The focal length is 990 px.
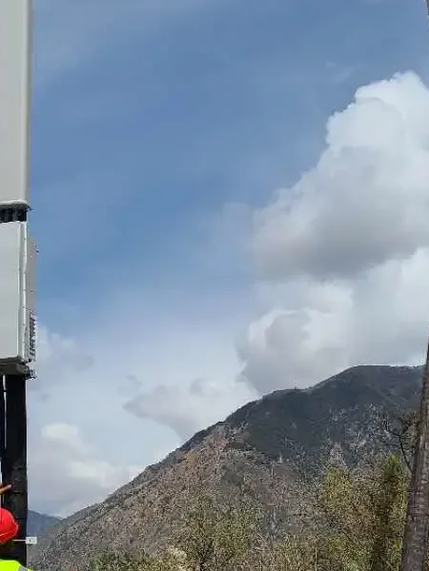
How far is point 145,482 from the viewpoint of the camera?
68423mm

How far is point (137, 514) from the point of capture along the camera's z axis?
34.0 meters

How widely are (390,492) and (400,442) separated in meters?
1.31

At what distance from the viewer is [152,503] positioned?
30558 mm

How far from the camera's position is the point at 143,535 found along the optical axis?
81.3ft

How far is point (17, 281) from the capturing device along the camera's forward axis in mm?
6767

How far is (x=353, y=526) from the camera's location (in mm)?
9452

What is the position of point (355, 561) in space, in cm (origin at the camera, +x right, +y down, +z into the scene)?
(125, 246, 866)

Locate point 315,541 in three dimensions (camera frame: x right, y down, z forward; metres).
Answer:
(0.98, 2.50, 9.51)

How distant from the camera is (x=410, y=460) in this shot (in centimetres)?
1015

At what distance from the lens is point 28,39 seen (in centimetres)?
753

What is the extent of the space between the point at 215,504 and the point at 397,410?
2.65m

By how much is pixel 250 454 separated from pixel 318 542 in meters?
45.6

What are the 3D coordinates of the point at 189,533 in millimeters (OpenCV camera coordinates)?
(-277, 2738, 10691)

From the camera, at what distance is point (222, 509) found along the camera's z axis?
1137 cm
